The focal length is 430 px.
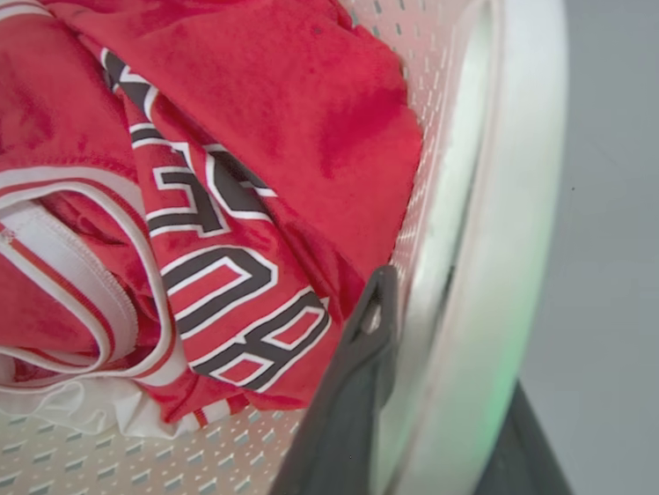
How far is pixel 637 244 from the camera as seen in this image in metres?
0.254

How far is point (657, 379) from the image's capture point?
0.250m

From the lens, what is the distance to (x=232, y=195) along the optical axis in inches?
7.06

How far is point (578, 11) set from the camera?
36.5 centimetres
